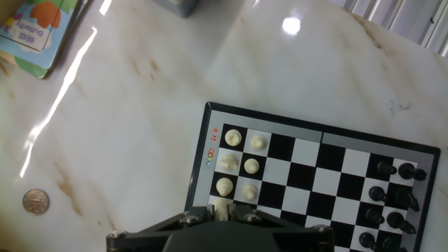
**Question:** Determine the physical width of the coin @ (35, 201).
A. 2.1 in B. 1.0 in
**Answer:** B

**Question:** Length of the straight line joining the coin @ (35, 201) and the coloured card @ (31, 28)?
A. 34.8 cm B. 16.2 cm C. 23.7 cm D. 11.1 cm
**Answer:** B

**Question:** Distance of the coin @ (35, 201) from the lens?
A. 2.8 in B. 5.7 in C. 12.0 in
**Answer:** C

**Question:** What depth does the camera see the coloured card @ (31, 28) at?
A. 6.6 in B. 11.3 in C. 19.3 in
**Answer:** B

